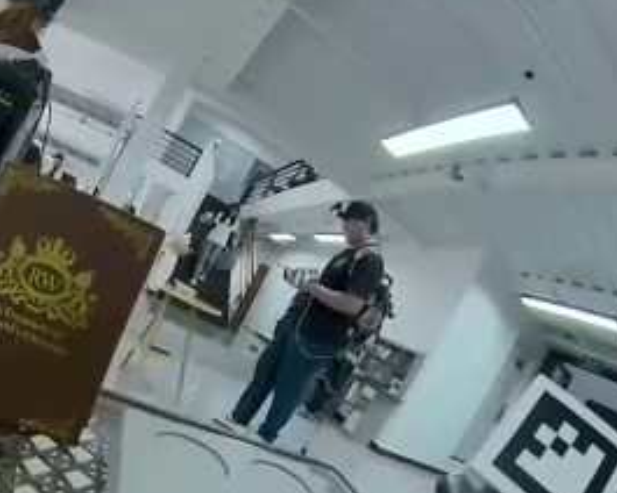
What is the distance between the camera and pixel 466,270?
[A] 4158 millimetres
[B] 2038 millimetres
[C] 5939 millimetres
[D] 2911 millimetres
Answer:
A
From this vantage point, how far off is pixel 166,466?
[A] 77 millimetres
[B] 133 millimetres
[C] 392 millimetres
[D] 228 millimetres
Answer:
D
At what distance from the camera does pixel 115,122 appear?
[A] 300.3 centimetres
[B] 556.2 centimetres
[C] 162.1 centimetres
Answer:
A
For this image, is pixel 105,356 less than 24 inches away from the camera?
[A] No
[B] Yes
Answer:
B
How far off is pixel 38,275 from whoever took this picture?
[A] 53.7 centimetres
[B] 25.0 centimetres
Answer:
B
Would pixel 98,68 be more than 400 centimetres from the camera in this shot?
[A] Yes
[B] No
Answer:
A
